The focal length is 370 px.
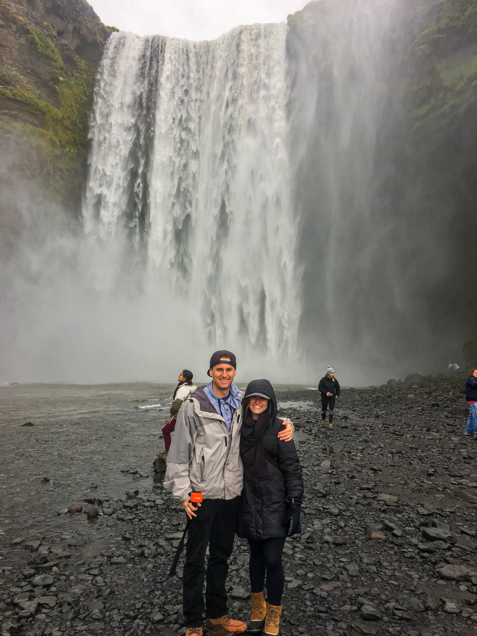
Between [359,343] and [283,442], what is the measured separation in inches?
1366

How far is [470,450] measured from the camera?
916cm

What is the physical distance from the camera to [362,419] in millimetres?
13594

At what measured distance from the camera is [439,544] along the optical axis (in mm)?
4766

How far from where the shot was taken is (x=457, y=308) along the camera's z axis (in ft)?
99.6

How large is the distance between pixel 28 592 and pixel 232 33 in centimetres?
4686

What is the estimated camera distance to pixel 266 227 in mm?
35562

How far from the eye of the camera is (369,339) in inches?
1406

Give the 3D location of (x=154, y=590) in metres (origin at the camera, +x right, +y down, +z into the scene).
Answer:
(-0.88, 2.83, 3.89)

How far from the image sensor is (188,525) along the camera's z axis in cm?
312

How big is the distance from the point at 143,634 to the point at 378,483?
5.21 m

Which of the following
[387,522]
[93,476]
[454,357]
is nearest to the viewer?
[387,522]

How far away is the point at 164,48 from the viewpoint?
3916 centimetres

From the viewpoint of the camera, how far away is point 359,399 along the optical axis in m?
18.5

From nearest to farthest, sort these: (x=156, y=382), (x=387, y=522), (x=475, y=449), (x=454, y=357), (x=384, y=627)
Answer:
(x=384, y=627), (x=387, y=522), (x=475, y=449), (x=156, y=382), (x=454, y=357)

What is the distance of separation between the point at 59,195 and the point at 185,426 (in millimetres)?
41172

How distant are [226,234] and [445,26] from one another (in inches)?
1001

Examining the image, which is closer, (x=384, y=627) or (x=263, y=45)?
(x=384, y=627)

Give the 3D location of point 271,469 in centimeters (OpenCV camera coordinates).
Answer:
(28, 129, 318)

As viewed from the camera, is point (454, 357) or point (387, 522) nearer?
point (387, 522)

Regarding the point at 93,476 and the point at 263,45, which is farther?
the point at 263,45

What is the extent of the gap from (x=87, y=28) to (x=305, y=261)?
114 feet

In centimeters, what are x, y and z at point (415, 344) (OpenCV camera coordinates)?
(1583, 239, 3341)
